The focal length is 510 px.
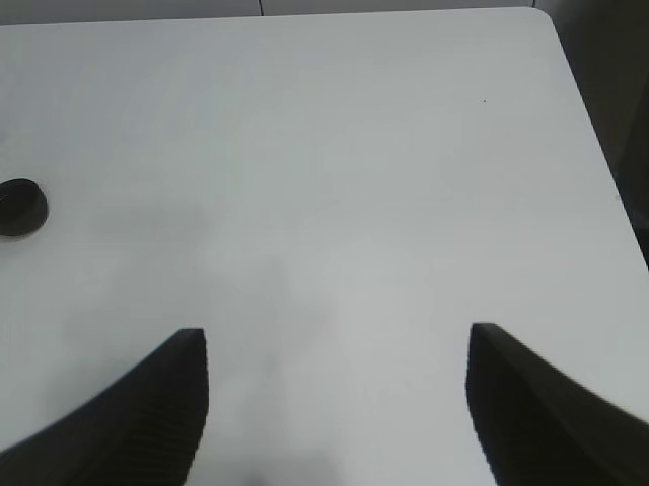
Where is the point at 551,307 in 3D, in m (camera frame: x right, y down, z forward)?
(0.180, 0.065, 0.407)

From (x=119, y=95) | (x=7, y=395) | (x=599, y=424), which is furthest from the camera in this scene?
(x=119, y=95)

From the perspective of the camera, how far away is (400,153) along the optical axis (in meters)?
0.50

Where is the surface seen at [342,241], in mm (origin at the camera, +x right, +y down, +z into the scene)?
(15, 14, 442)

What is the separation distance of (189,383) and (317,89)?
19.01 inches

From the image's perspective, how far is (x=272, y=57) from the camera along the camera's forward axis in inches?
23.00

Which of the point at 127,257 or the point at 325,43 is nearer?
the point at 127,257

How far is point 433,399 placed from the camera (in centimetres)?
36.5

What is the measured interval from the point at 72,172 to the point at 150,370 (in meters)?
0.45

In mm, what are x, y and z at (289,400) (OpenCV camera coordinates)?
(-25, 125, 364)

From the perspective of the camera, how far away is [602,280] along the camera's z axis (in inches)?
16.57

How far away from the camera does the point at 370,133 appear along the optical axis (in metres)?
0.52

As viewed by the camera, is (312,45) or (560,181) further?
(312,45)

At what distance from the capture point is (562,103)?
0.54 m

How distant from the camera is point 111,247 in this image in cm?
43.6

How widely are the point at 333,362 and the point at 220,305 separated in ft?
0.33

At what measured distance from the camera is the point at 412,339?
39.1 cm

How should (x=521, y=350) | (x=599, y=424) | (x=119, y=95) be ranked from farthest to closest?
1. (x=119, y=95)
2. (x=521, y=350)
3. (x=599, y=424)

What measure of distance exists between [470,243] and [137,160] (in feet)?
1.05

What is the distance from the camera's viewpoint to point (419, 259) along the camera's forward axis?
1.415ft

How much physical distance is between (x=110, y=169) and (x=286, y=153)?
16.8 cm

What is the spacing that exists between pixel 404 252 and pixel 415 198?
60mm

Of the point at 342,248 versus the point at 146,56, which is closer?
the point at 342,248
